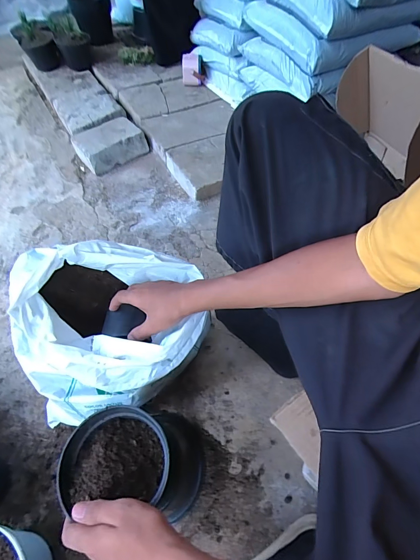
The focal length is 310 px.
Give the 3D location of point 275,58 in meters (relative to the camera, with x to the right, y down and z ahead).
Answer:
(0.187, -0.636, 0.901)

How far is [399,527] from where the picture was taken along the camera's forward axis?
0.845 ft

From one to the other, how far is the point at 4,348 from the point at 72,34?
1.12 m

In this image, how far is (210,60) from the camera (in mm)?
1111

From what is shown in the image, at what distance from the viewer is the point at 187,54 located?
109.4 centimetres

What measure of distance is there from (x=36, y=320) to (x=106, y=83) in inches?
40.19

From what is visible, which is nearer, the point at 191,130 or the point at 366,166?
the point at 366,166

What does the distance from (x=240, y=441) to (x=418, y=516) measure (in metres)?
0.35

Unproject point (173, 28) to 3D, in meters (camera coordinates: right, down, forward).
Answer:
(-0.127, -0.878, 1.096)

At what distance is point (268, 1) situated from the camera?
2.789ft

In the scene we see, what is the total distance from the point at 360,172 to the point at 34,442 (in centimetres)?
70.7

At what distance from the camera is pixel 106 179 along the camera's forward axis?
962 millimetres

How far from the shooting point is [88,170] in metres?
1.00

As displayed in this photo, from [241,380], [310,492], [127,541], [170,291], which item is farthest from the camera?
[241,380]

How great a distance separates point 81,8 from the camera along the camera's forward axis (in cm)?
119.2

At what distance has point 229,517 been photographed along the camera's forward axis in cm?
52.0

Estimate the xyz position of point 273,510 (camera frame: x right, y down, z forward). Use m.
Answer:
(0.106, 0.384, 0.525)

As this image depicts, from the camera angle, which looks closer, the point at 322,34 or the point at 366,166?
the point at 366,166

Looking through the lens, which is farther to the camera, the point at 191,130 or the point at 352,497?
the point at 191,130

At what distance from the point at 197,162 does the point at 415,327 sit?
0.76 meters

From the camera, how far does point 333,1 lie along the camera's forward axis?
74.2 centimetres

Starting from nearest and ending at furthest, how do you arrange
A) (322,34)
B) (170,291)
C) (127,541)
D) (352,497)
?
1. (352,497)
2. (127,541)
3. (170,291)
4. (322,34)

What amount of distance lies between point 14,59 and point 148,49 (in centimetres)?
62.8
